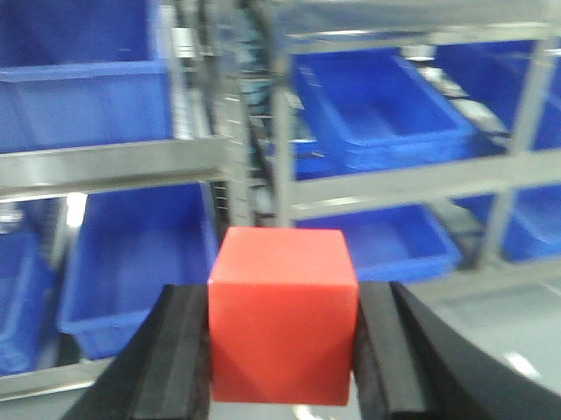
Which is further off, the surface at x=369, y=62 or the red block located at x=283, y=310? -> The surface at x=369, y=62
Please determine whether the surface at x=418, y=316 is closer to the camera than the shelf located at x=131, y=163. Reply YES or NO. -> YES
Can you measure the shelf located at x=131, y=163 to the red block located at x=283, y=310? -> 0.749 m
Find the depth of the surface at x=317, y=78. -> 1.298 m
In this picture, how far from the camera is the surface at x=385, y=402? -> 0.078 m
Looking at this photo, what's the depth of the surface at x=375, y=316? -> 0.097 m
